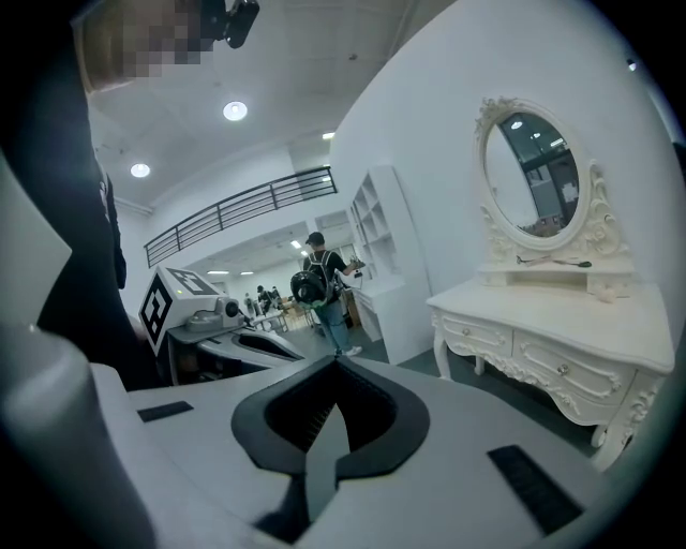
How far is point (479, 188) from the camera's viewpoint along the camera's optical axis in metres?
0.643

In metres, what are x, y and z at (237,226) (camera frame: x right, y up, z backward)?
(-2.498, 1.115, -3.333)

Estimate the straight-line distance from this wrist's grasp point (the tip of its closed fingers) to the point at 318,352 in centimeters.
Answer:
237.8

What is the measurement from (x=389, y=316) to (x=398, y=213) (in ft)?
3.058

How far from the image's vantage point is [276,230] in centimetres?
341.1

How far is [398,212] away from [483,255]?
2.692 ft

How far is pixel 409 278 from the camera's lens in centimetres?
139.8

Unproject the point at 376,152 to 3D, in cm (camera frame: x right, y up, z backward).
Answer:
(34.2, 127.0, -144.8)

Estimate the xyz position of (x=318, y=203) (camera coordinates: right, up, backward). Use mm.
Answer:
(-560, 1589, -3431)

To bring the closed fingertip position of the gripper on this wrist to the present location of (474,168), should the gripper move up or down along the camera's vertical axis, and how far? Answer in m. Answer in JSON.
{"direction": "up", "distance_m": 0.604}

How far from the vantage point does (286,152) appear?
3325 mm

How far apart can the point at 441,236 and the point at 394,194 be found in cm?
59.0

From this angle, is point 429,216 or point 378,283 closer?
point 429,216

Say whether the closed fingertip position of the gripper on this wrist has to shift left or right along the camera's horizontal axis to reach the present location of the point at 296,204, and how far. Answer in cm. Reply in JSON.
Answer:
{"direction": "left", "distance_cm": 106.4}

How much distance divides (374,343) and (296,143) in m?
4.625

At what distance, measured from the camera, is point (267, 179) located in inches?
132.15

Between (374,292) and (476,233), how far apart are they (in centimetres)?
97.6

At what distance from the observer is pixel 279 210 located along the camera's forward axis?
3.394m

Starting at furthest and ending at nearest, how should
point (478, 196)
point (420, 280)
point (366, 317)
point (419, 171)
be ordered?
1. point (366, 317)
2. point (420, 280)
3. point (419, 171)
4. point (478, 196)

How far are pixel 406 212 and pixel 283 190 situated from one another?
10.429ft

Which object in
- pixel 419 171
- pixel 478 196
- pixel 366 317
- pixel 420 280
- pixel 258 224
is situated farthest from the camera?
pixel 258 224

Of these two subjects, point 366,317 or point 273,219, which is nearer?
point 366,317

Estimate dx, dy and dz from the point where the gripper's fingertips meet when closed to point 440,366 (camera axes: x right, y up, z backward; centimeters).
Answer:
(59.5, -51.1, -72.6)

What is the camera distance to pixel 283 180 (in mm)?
3361

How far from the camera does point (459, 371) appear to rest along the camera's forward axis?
1040mm

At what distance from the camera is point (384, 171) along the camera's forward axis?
4.443ft
